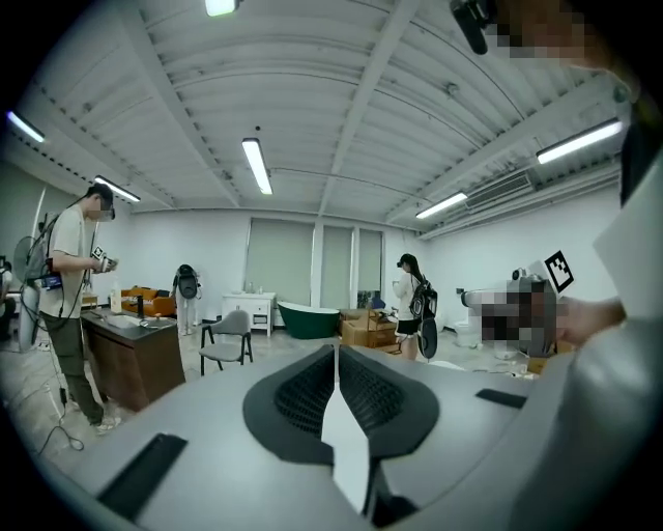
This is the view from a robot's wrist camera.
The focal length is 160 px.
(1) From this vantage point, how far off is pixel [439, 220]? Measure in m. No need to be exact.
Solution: 3.69 meters
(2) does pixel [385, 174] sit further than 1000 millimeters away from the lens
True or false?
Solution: True
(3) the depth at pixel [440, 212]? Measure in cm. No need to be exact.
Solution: 329 centimeters
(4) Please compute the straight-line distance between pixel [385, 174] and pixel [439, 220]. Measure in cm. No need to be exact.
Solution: 240 centimeters
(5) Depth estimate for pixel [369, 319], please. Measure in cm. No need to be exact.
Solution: 225 centimeters
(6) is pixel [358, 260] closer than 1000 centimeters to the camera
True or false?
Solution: True
